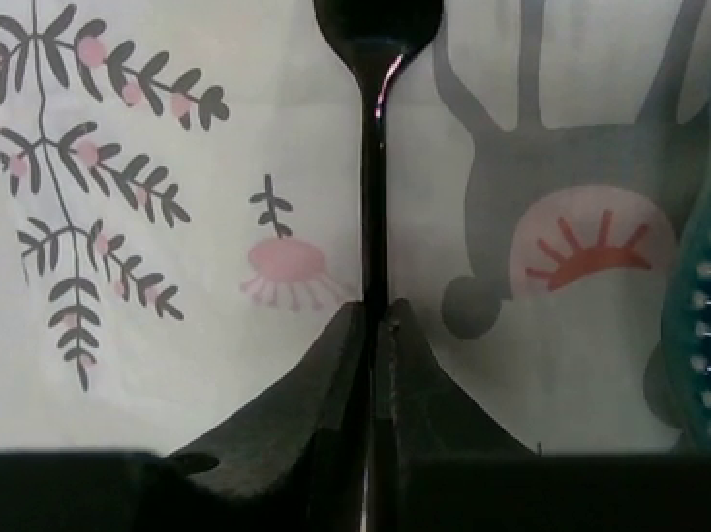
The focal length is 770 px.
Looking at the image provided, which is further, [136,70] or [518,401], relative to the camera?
[136,70]

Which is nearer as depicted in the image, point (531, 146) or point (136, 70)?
point (531, 146)

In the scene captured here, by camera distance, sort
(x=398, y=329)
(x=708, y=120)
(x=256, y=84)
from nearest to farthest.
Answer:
(x=708, y=120) → (x=398, y=329) → (x=256, y=84)

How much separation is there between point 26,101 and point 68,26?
25mm

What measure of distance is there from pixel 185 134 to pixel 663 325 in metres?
0.104

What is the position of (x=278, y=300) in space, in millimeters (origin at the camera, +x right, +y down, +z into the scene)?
(-16, 7, 162)

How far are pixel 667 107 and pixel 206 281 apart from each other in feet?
0.342

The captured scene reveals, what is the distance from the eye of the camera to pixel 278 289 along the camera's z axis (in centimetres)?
16.1

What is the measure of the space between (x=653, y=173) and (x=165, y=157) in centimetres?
10.2

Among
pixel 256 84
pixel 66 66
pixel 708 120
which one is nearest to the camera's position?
pixel 708 120

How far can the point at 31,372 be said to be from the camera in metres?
0.218

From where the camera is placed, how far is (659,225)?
114 millimetres

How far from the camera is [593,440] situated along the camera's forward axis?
13.1 cm

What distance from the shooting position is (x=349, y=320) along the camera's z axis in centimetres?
13.4

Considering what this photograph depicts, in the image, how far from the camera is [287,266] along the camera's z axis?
0.517ft

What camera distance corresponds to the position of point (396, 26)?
0.412 feet

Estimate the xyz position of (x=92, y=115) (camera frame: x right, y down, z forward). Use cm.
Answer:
(-6.0, -3.4, 17.6)

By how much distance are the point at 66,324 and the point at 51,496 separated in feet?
0.589

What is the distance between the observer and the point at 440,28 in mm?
124

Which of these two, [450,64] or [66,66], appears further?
[66,66]

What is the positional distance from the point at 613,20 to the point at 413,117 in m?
0.038

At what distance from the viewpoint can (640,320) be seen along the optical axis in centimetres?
12.0

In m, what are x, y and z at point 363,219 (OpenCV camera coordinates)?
(0.002, -0.009, 0.143)
